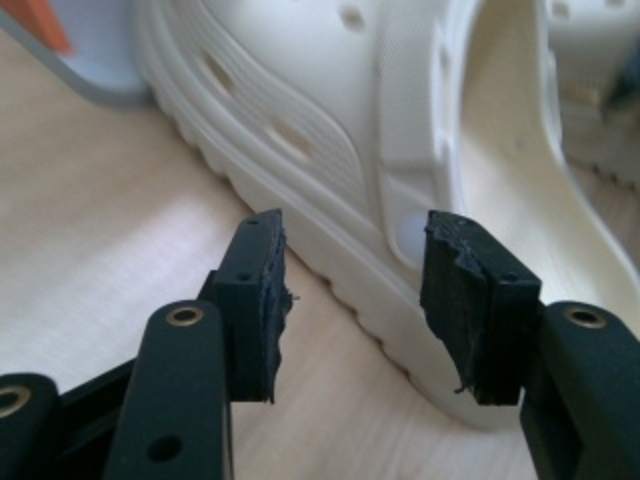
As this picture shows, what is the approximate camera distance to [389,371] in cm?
17.2

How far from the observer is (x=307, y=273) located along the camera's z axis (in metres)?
0.178

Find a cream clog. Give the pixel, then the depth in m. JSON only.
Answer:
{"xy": [359, 129], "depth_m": 0.131}

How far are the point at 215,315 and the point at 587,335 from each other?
0.057 meters

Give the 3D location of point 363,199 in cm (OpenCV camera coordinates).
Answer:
(1.4, -1.3, 13.9)

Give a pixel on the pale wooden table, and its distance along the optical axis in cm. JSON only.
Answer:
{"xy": [17, 231], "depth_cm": 14.6}

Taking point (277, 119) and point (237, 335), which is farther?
point (277, 119)

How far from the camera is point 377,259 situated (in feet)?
0.481

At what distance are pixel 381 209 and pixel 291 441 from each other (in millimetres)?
84

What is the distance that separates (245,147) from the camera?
15.8cm

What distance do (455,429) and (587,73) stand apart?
192mm

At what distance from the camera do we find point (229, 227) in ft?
0.573

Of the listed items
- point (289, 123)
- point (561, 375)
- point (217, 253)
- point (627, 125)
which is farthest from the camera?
point (627, 125)

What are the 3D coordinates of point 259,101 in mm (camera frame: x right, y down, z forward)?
(-21, -47, 147)

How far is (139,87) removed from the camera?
17.8 centimetres

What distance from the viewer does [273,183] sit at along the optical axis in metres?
0.157

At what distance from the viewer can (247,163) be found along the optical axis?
0.160m

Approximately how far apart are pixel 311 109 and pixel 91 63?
10.2 centimetres

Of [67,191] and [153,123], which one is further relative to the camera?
[153,123]
